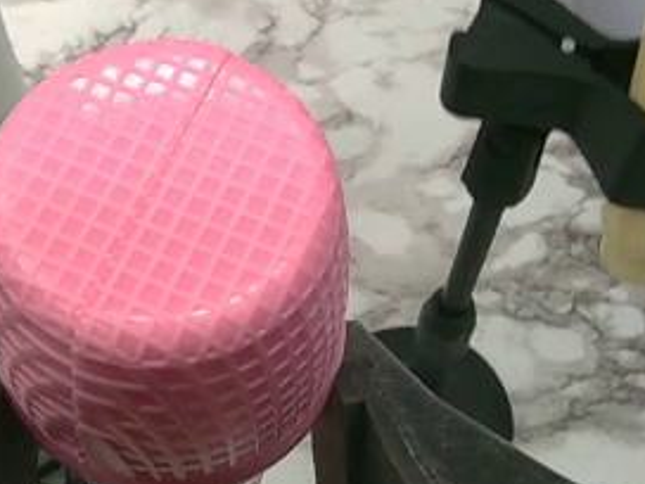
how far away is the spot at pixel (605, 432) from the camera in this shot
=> 21.3 inches
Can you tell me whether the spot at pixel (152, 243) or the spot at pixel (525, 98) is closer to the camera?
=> the spot at pixel (152, 243)
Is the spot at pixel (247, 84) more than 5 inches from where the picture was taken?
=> no
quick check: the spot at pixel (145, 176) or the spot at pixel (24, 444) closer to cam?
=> the spot at pixel (145, 176)
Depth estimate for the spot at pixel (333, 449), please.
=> 5.1 inches
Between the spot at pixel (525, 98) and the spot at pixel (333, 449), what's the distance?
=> 6.6 inches
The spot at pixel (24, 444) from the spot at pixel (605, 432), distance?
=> 18.5 inches
